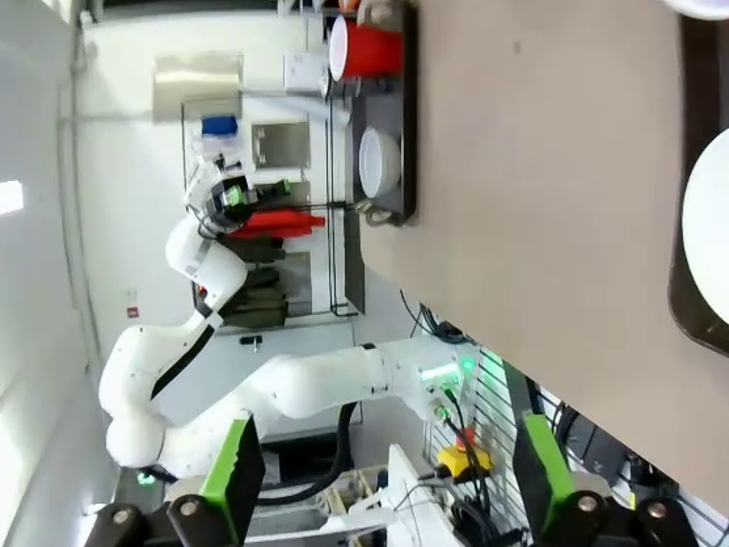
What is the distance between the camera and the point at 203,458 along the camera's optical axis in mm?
776

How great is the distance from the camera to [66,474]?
2.896m

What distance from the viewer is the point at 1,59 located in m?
2.275

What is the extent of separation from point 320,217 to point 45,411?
2.953m

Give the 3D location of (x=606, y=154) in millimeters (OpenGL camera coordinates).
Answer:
(202, 102, -356)

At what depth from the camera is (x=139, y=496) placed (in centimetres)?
390.6

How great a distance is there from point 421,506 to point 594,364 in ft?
2.663

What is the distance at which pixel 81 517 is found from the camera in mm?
2962

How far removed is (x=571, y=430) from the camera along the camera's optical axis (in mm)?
610

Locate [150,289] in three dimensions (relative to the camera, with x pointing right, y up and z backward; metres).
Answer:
(-1.950, -0.127, -4.034)

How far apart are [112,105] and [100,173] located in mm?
607

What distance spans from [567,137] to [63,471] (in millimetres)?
3831

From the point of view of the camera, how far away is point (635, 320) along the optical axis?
34.2cm

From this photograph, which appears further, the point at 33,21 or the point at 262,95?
the point at 262,95

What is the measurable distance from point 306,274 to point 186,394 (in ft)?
5.613

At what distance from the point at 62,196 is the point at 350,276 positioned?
9.207 feet

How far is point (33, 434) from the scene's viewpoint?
8.452 feet

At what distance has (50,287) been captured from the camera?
10.264ft

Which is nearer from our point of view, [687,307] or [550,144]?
[687,307]

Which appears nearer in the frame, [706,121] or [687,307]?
[706,121]

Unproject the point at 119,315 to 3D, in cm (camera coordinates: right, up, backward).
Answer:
(-226.4, -36.6, -399.9)

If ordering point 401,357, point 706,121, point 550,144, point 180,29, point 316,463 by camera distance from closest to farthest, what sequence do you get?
point 706,121 → point 550,144 → point 401,357 → point 180,29 → point 316,463

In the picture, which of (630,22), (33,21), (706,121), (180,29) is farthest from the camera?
(180,29)
